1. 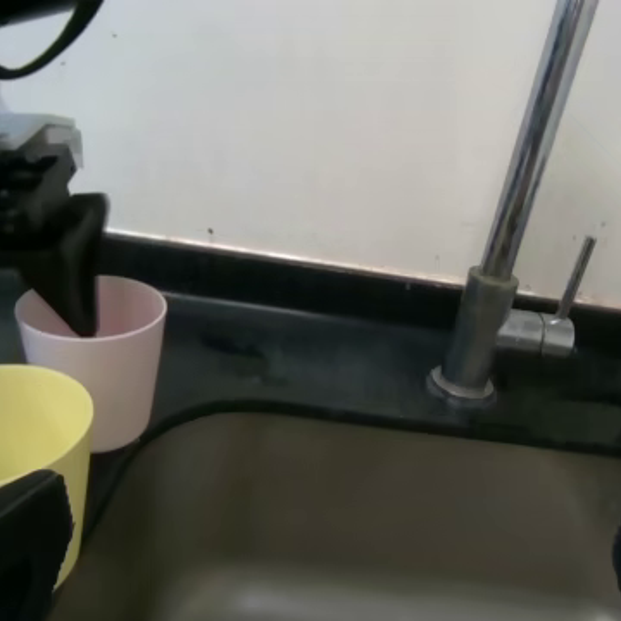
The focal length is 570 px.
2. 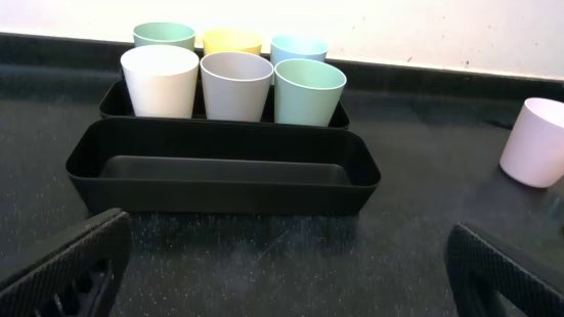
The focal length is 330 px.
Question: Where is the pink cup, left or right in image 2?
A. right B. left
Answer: A

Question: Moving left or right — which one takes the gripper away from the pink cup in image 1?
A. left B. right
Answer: B

